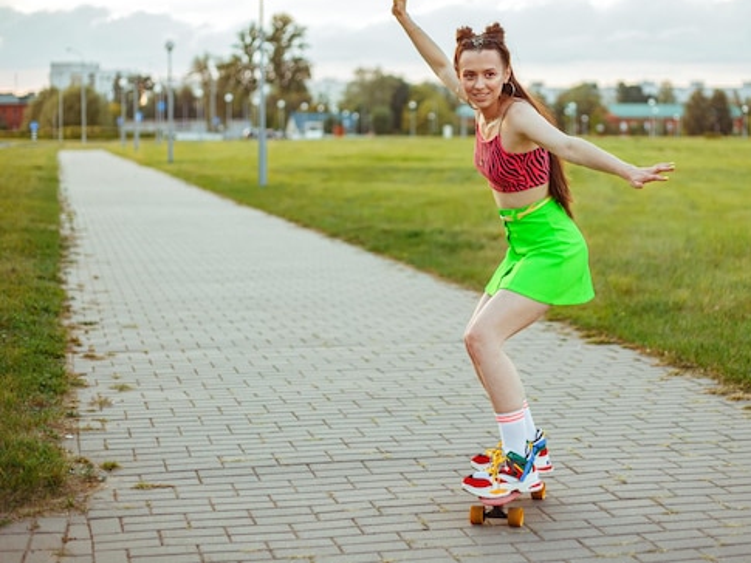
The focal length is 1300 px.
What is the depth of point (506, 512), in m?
5.105
